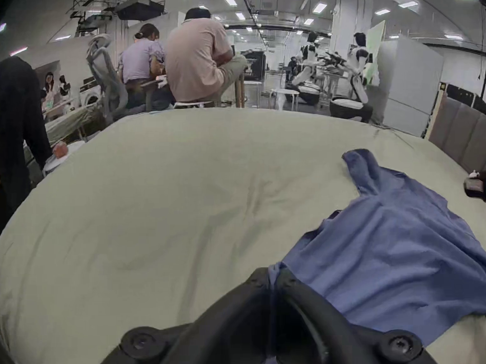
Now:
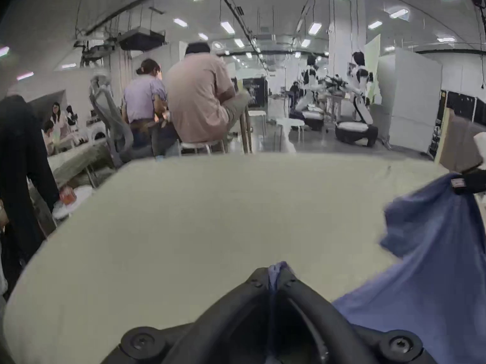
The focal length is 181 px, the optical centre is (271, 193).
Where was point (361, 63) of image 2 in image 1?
[362, 44]
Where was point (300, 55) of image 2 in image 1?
[302, 33]
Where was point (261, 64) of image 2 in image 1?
[261, 39]
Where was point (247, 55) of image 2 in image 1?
[247, 29]
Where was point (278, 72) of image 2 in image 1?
[277, 48]
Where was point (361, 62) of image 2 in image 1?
[362, 43]
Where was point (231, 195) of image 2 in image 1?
[222, 135]
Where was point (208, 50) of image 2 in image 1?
[208, 16]
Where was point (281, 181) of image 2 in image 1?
[271, 128]
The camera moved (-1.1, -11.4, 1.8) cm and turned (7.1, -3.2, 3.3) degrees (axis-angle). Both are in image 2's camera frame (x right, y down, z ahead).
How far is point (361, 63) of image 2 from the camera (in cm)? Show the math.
In image 1: (362, 44)
Lens distortion: too large to triangulate
Estimated depth ≈ 206.6 cm
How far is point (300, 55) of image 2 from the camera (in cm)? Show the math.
In image 1: (302, 33)
Lens distortion: too large to triangulate
Estimated depth ≈ 550.0 cm
